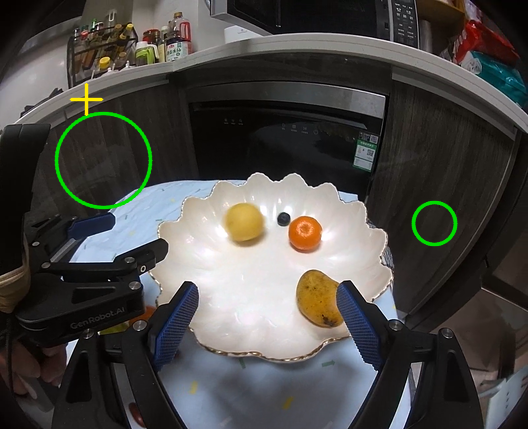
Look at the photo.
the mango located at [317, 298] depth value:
7 inches
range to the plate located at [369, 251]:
9 inches
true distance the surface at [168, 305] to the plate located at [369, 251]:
9 inches
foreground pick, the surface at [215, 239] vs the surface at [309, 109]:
the surface at [215, 239]
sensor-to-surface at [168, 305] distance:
3 inches
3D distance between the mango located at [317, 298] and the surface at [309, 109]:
15 inches
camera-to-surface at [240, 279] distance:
10 inches
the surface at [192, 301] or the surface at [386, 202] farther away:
the surface at [386, 202]
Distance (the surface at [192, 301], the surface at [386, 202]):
18 inches
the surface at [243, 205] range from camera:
11 inches
